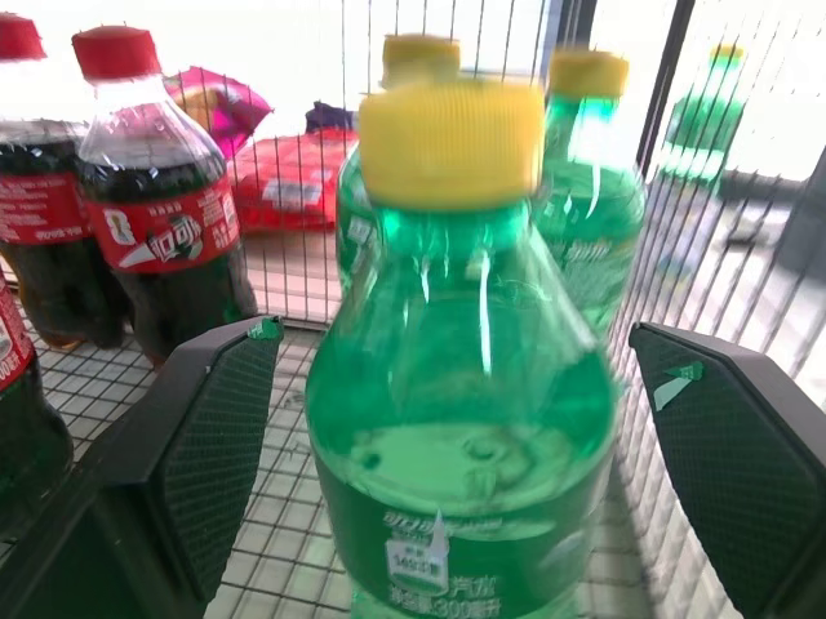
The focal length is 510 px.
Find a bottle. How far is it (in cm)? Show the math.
Pixel: (152, 170)
Edges: (88, 209), (224, 160)
Size in pixels = √((224 − 88)² + (209 − 160)²) = 145 px
Actual size ≈ 6.2 cm
Depth = focal length × actual size / size in pixels = 510 × 6.2 / 145 = 21.8 cm
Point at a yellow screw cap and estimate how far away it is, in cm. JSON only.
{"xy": [448, 145], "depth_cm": 6.9}
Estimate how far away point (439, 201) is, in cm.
7.3
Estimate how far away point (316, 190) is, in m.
0.430
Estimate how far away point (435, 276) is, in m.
0.083
